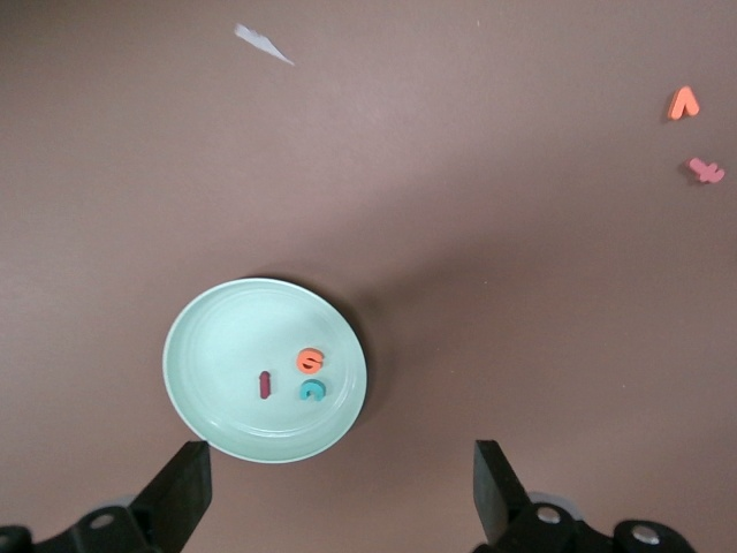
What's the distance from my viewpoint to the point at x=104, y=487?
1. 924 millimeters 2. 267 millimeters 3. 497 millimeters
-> 3. 497 millimeters
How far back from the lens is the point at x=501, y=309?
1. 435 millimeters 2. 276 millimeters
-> 1. 435 millimeters
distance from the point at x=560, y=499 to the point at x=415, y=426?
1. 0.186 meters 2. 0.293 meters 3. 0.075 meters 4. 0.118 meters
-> 1. 0.186 meters
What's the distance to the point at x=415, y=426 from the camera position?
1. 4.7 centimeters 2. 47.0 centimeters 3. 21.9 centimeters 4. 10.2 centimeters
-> 2. 47.0 centimeters
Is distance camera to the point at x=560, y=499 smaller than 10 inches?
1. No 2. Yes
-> 1. No
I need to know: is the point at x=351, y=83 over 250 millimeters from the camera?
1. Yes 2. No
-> 1. Yes
